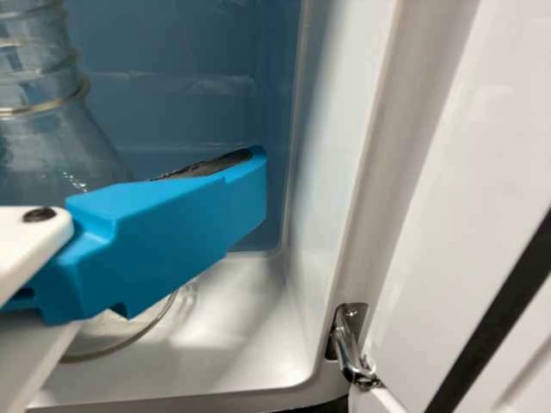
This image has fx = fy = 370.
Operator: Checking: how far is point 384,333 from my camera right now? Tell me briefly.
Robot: 4.9 in from the camera.
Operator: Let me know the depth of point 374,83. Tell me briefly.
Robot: That's 3.7 in.
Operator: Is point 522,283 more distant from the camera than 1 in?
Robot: Yes.
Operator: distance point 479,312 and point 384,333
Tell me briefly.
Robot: Looks like 1.6 in.
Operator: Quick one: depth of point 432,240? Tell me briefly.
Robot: Somewhere near 3.8 in.
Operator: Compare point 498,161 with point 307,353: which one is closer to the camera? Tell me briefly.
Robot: That's point 498,161.
